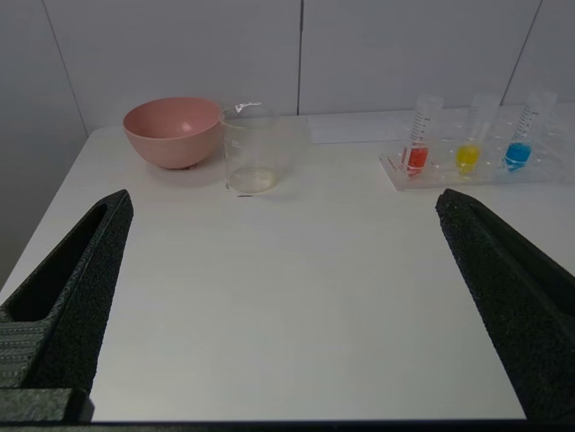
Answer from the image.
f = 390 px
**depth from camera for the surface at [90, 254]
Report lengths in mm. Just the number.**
87

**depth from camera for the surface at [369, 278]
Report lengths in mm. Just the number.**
428

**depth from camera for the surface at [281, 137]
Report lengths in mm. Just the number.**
642

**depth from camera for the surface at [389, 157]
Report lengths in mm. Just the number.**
592

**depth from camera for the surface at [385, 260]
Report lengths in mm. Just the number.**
447

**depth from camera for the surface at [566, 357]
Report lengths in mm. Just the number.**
74

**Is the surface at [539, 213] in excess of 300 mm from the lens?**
Yes

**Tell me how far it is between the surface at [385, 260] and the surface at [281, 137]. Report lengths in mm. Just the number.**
292

